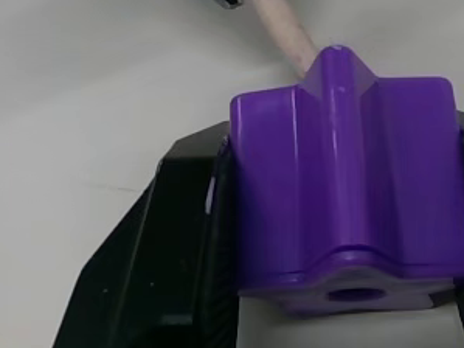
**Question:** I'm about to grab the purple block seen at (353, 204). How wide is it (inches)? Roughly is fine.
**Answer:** About 1 in

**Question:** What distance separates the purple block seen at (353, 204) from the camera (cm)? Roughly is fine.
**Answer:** About 7 cm

